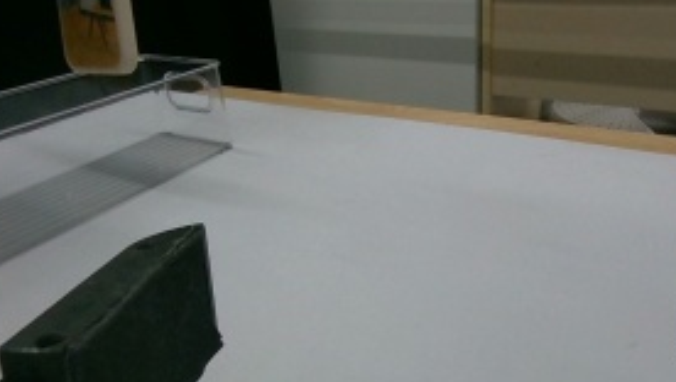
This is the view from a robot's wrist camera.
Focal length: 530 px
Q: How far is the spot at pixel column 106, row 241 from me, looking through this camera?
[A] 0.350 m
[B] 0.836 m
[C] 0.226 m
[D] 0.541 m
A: A
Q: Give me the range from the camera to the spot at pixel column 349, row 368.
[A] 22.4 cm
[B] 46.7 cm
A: A
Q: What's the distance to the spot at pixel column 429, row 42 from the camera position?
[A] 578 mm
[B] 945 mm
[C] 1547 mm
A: C
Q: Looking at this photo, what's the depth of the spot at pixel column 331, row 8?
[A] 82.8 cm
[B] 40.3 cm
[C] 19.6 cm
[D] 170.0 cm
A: D
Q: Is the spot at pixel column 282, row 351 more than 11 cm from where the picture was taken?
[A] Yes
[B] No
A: A
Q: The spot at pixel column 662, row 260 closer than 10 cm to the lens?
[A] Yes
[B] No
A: B
